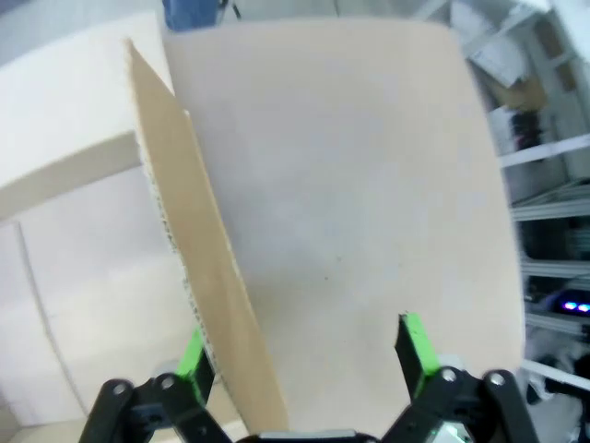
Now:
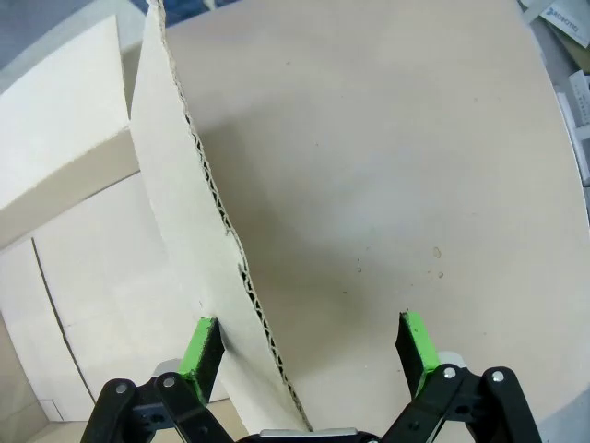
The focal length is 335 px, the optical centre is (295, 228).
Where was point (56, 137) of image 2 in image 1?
[88, 114]
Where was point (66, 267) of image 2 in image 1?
[56, 253]
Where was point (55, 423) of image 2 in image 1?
[29, 427]
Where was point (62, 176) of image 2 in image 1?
[86, 155]
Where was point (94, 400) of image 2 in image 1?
[80, 397]
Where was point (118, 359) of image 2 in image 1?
[109, 348]
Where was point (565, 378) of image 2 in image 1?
[502, 353]
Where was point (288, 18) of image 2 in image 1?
[285, 44]
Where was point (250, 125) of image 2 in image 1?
[250, 131]
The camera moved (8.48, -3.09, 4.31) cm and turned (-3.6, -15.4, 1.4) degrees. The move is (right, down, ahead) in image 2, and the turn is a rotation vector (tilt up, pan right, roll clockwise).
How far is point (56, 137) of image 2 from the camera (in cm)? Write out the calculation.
Match in image 1: (88, 114)
Lens distortion: too large to triangulate
Depth ≈ 21.1 cm
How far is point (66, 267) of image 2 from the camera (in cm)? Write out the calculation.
Match in image 1: (56, 253)
Lens distortion: too large to triangulate
Depth ≈ 30.7 cm
